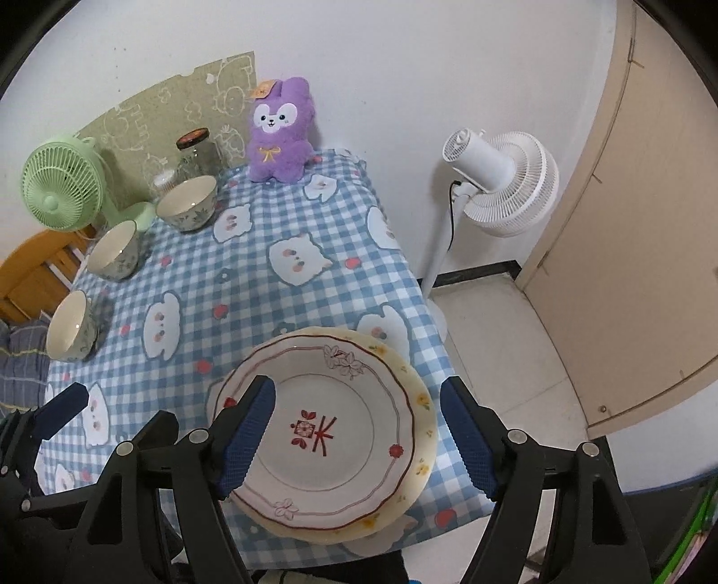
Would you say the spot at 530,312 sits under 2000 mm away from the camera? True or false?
true
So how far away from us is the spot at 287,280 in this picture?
37 cm
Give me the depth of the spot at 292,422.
24 cm
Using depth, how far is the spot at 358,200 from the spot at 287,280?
19 cm
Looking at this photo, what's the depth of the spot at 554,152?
69 cm
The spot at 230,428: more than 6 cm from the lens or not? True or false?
true
